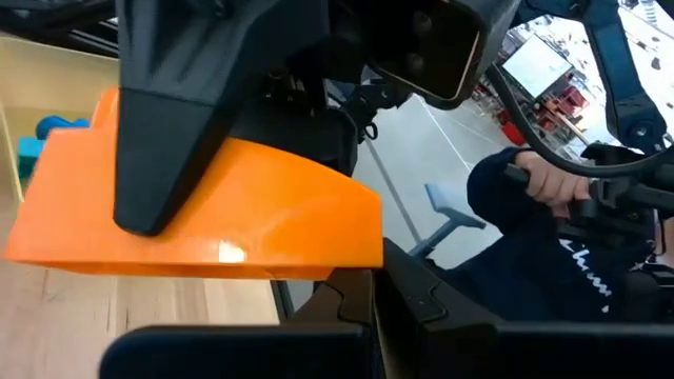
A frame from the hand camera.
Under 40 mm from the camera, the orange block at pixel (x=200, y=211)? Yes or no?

No.

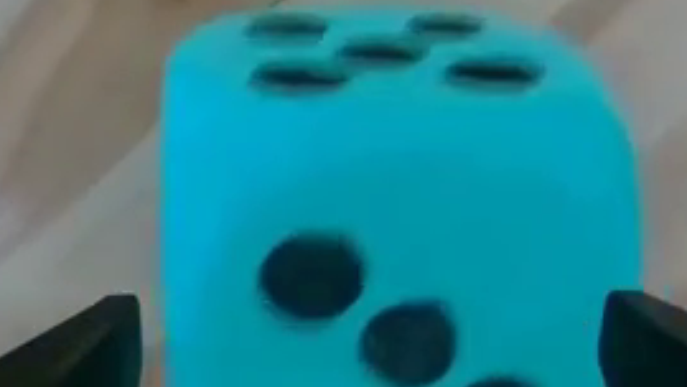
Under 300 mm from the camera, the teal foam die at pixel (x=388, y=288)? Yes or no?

Yes.

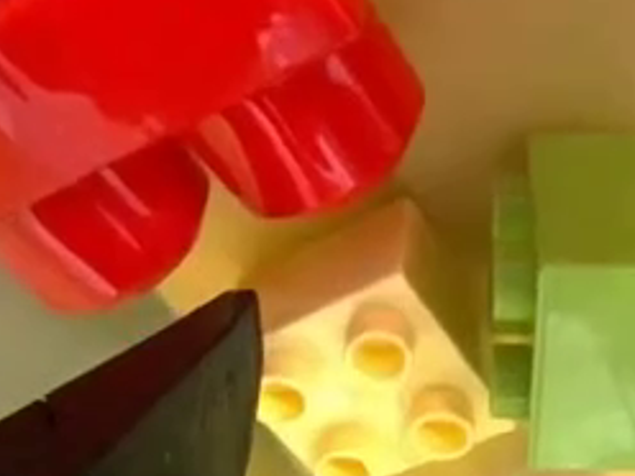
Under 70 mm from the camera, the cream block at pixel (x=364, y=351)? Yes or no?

No.

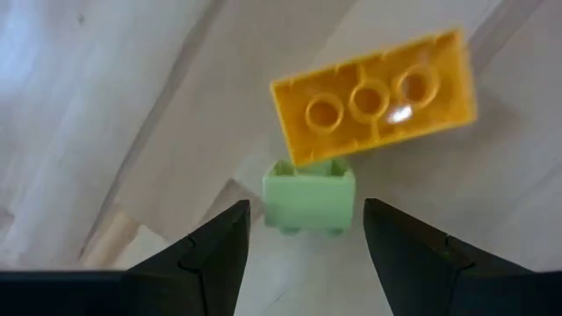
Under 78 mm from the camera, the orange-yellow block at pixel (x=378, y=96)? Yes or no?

No.

